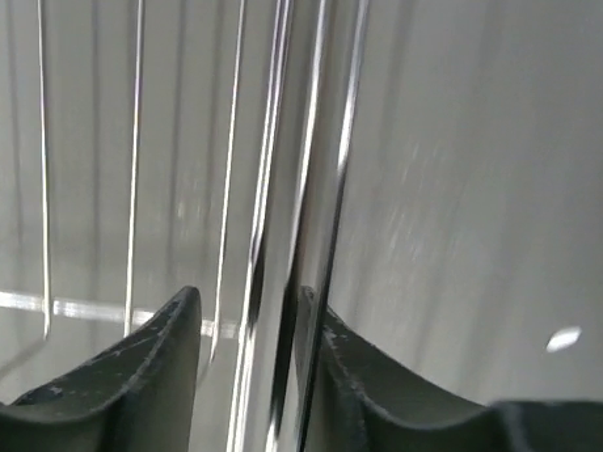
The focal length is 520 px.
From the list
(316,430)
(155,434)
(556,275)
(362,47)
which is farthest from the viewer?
(556,275)

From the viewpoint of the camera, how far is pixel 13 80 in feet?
0.569

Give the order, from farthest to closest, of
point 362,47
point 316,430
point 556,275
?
point 556,275 → point 362,47 → point 316,430

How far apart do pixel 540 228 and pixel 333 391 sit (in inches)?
5.48

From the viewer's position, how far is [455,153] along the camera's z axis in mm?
182

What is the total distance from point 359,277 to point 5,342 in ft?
0.495

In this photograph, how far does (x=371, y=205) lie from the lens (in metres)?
0.188

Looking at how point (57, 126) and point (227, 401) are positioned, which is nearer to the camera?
point (57, 126)

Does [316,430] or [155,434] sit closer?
[155,434]

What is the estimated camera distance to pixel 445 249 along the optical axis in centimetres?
19.4

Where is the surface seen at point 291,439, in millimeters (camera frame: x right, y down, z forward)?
(-4, 93, 223)

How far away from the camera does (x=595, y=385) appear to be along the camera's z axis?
0.696 ft

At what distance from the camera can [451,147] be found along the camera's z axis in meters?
0.182

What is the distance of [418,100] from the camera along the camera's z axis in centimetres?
17.6

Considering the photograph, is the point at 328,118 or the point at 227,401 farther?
the point at 227,401

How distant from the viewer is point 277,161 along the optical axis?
0.600 ft

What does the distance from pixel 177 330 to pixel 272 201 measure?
0.292 feet

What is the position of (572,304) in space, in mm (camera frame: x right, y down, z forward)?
(101, 30, 200)

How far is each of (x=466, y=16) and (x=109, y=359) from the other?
14.8cm

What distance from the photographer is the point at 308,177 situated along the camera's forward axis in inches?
7.28

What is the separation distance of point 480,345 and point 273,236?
3.63 inches

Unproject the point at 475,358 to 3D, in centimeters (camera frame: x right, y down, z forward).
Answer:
(6.8, 5.2, 20.8)

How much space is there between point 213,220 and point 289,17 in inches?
2.98
